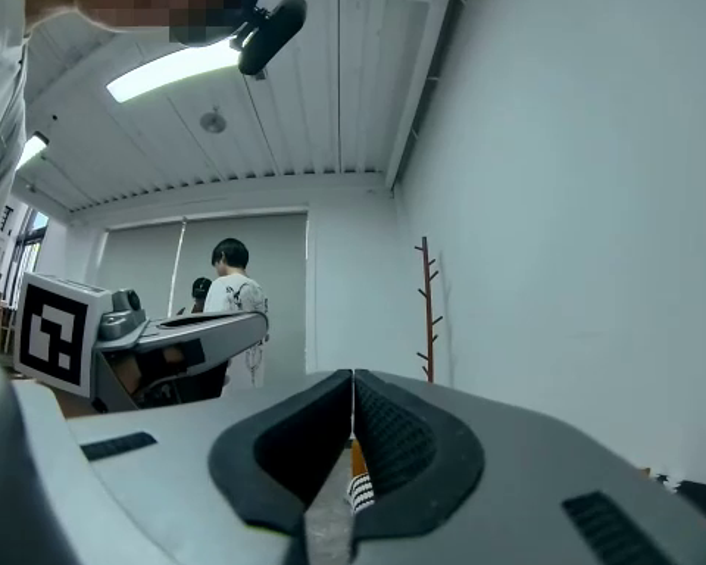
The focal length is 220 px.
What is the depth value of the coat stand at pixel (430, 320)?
1.42 meters
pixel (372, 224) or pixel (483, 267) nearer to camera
pixel (483, 267)
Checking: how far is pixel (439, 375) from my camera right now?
1.61 meters
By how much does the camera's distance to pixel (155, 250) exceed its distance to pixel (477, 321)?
1.25 meters
